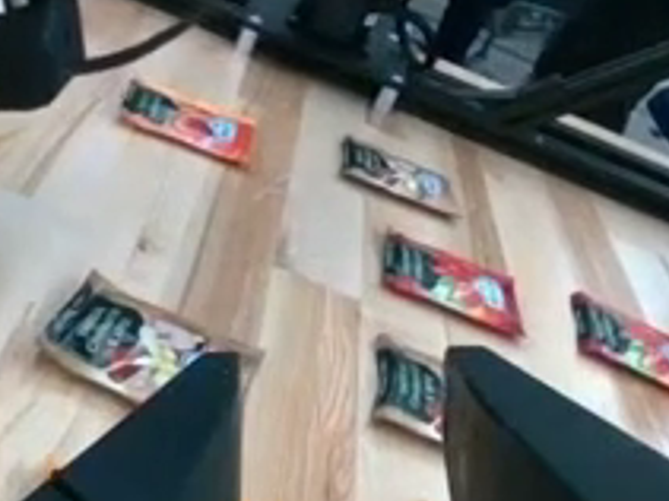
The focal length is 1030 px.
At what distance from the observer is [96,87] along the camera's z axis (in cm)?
56.8

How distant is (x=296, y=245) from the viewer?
0.505 metres

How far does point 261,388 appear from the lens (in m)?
0.393

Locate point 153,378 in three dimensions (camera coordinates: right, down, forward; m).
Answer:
(-0.064, 0.045, 0.360)

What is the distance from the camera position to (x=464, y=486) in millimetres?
97

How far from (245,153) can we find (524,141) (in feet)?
0.940

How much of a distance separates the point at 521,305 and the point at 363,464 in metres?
0.205

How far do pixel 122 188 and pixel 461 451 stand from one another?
0.403 m

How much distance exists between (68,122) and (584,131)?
0.446 m

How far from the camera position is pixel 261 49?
2.433 feet

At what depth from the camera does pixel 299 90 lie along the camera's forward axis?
0.708 meters

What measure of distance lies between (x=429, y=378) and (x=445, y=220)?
7.51 inches

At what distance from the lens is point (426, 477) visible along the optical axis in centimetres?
38.8

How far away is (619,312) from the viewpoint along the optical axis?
60.3 cm

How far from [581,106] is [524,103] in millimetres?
41

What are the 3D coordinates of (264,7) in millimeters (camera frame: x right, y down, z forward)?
(-53, -179, 752)

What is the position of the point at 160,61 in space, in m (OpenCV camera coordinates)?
(-0.111, -0.120, 0.643)

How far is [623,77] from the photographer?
75.6 centimetres
